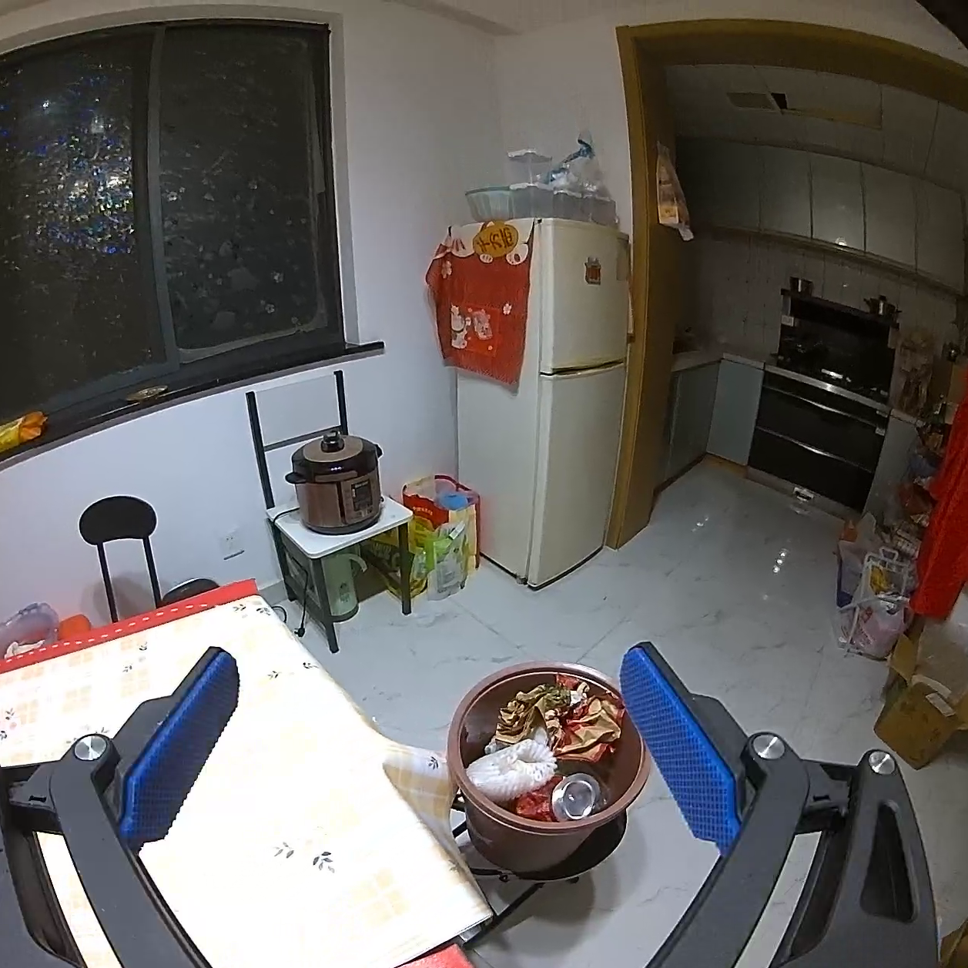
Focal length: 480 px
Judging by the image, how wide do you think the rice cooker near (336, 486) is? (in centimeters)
27.6 centimeters.

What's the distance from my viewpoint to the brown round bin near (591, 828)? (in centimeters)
40.6 centimeters.

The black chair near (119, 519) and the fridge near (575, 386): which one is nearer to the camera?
The black chair.

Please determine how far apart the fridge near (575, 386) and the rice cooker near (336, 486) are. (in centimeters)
84.5 centimeters.

